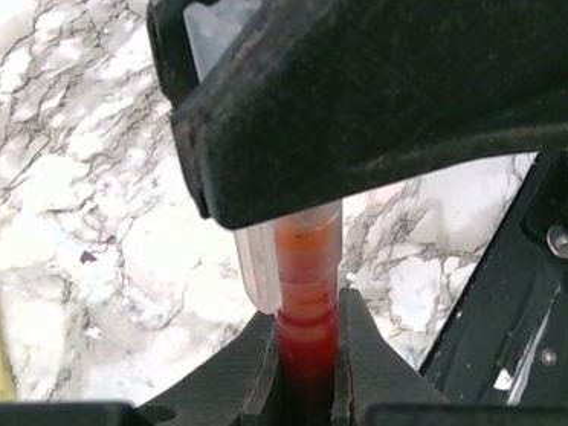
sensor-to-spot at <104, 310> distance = 14.1 inches
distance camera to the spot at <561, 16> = 2.2 inches
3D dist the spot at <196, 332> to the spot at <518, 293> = 9.4 inches
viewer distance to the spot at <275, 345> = 4.0 inches
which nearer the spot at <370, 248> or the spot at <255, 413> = The spot at <255, 413>
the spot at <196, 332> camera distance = 14.4 inches
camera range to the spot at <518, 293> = 17.1 inches
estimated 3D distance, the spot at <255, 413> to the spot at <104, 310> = 11.9 inches
